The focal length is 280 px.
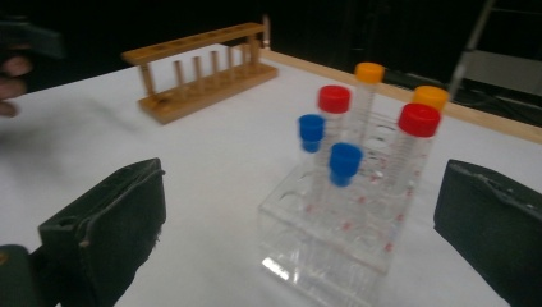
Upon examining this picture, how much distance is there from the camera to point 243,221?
0.820 ft

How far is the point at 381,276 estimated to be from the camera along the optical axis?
5.57 inches

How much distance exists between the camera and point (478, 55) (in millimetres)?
1404

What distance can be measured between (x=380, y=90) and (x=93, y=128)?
0.476m

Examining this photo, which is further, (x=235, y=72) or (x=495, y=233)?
(x=235, y=72)

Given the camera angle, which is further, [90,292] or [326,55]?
[326,55]

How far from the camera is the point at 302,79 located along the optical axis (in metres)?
0.509

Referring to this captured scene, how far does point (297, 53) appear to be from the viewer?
1.610 metres

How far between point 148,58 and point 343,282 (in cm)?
34.3

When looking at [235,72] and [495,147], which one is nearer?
[495,147]

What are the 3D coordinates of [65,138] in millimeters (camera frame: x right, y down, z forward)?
(-264, -18, 356)

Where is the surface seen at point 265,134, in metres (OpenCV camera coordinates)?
(-0.007, -0.024, 0.363)

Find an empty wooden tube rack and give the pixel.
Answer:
(203, 70)

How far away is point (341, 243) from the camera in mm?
151

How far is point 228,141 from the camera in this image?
0.351 m

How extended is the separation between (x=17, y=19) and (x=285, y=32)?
1418 millimetres

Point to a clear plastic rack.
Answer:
[331,243]

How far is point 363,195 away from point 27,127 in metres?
0.445

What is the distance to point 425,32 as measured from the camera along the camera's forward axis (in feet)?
6.173
